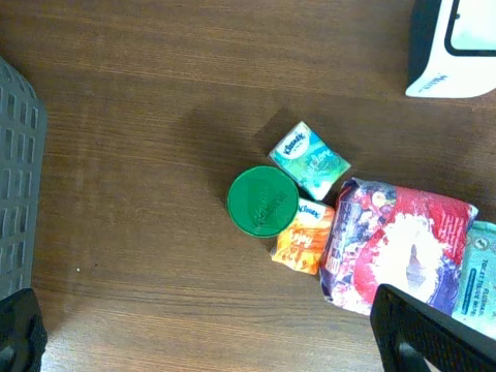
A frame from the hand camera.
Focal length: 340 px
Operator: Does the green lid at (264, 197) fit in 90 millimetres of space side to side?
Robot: yep
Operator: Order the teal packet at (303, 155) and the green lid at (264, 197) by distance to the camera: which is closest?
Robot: green lid
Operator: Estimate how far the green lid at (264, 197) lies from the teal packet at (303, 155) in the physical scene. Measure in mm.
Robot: 84
